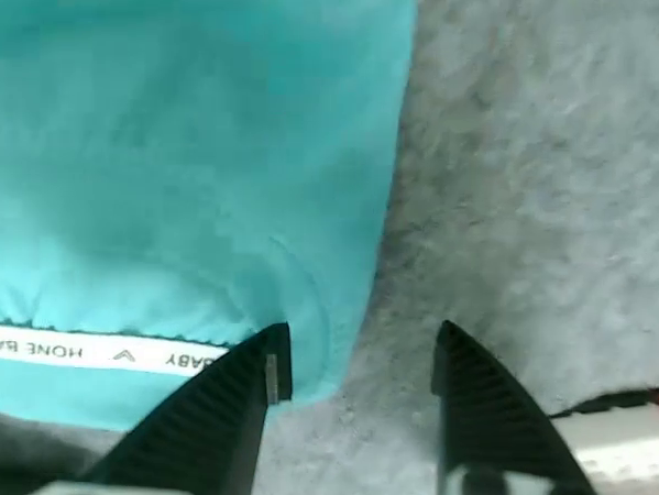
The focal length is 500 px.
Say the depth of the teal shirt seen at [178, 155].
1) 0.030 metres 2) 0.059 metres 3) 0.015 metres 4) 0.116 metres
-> 4
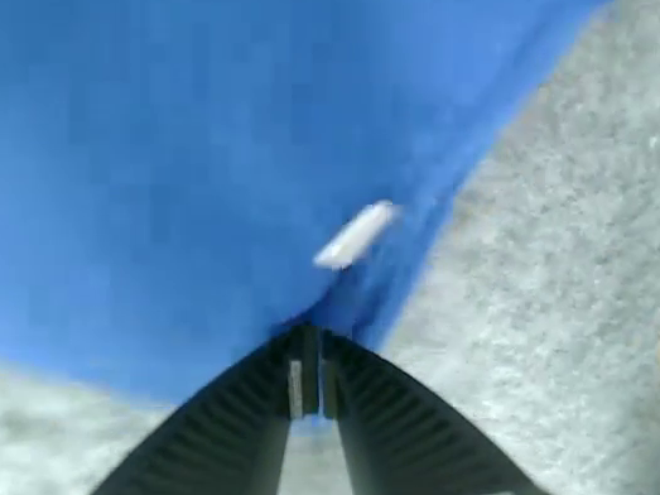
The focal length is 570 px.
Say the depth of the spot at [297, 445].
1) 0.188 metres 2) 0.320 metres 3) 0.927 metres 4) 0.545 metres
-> 1
